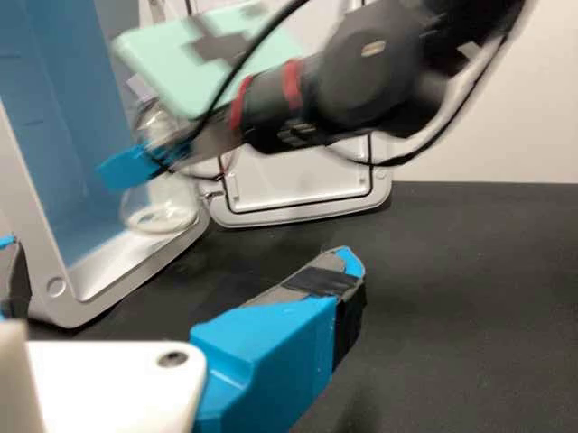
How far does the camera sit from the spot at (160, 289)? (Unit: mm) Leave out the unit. 474
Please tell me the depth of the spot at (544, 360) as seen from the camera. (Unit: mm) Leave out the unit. 308
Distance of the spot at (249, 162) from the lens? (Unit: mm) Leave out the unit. 572
